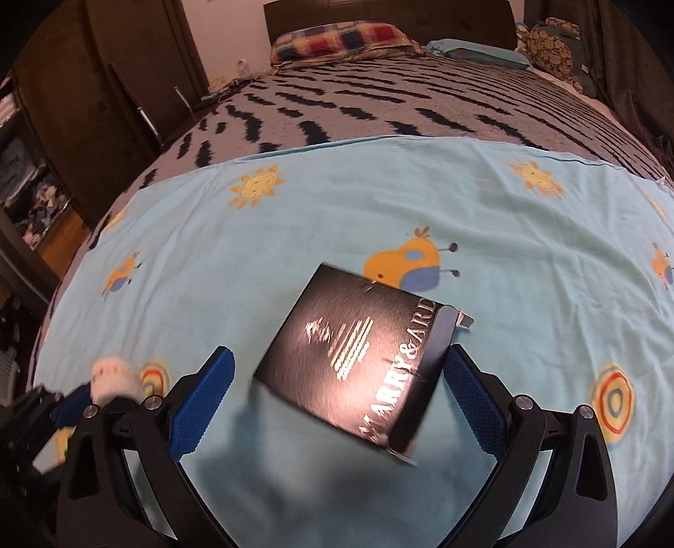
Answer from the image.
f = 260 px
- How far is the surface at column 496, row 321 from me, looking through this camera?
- 4.7 inches
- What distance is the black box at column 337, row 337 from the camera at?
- 4.5 inches
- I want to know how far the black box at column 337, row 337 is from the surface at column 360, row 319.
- 0.5 inches
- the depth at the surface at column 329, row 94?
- 19.6 inches
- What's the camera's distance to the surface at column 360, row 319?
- 4.6 inches
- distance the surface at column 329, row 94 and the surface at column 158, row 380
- 24.6 inches
